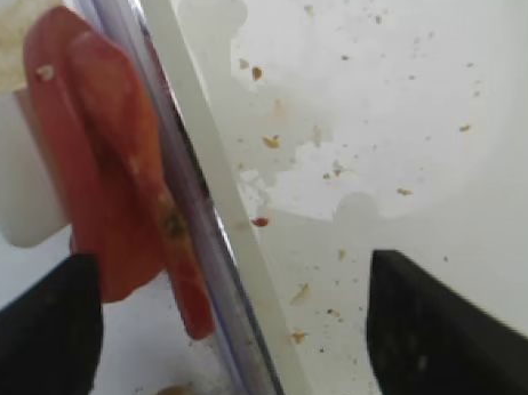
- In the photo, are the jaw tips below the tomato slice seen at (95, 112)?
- yes
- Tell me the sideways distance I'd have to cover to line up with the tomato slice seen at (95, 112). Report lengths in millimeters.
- 35mm to the left
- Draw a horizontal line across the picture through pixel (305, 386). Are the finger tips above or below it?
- above
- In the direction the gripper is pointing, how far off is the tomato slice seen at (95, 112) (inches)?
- 1.3in
